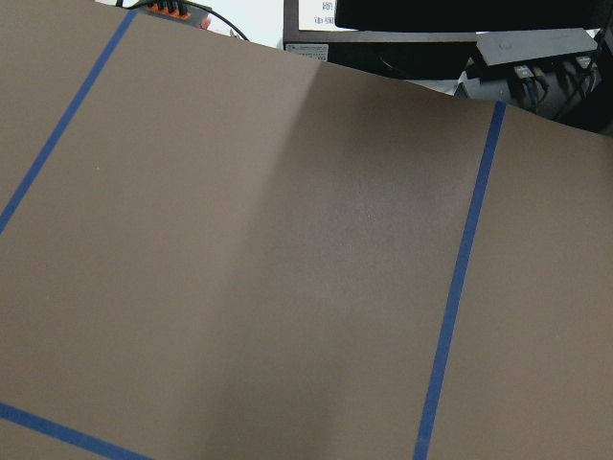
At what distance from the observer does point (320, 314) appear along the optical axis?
1.221 ft

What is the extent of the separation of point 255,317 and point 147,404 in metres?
0.107

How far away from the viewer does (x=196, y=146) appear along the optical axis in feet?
1.392

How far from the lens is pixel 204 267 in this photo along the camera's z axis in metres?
0.384

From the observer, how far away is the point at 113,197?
0.405 m

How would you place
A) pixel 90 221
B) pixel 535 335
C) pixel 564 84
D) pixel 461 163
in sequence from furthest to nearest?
pixel 564 84 → pixel 461 163 → pixel 90 221 → pixel 535 335

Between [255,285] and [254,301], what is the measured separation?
14mm

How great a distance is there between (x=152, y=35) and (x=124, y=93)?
0.250 ft

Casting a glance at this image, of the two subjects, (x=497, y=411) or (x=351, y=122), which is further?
(x=351, y=122)

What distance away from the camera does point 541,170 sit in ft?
1.382

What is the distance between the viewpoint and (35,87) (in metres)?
0.444

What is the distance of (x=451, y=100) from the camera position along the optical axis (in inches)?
17.56

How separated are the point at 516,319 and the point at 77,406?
364 millimetres

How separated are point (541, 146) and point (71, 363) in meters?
0.466

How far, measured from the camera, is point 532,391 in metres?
0.355

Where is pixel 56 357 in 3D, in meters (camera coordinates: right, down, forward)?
(-0.202, 0.105, 0.357)

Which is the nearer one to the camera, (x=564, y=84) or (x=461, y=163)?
(x=461, y=163)

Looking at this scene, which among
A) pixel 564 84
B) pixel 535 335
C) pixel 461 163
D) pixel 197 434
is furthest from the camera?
pixel 564 84

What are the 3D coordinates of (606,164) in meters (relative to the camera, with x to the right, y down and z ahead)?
(0.289, -0.062, 0.424)

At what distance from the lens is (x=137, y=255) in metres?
0.387

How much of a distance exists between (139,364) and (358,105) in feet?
1.019

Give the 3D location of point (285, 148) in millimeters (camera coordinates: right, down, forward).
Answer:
(-20, -77, 425)

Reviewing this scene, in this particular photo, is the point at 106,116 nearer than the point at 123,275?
No
